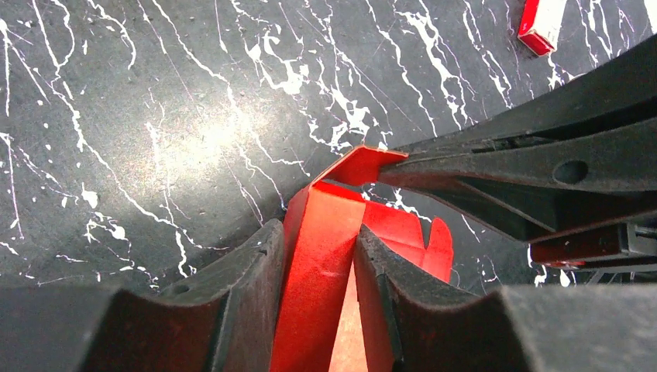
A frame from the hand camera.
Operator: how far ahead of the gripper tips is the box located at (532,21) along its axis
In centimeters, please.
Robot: 24.3
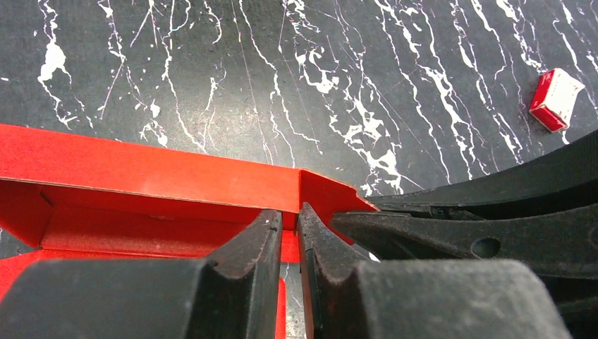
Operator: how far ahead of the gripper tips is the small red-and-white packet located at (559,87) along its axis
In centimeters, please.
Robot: 20.7
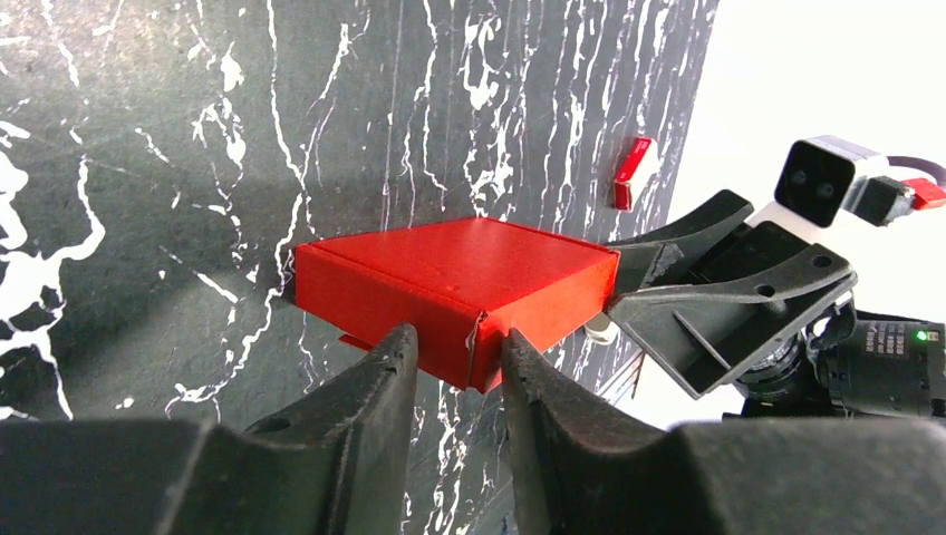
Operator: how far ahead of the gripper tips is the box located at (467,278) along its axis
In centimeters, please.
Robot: 2.1
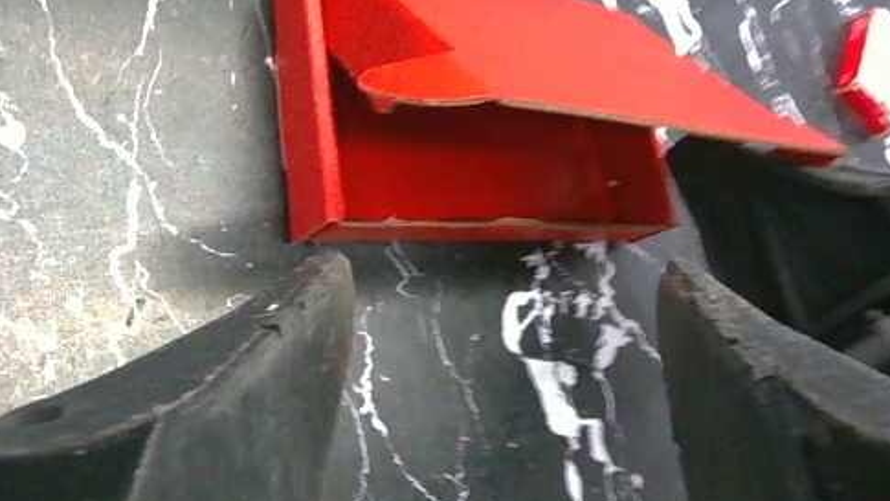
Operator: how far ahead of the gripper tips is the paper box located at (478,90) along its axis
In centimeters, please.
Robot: 4.0
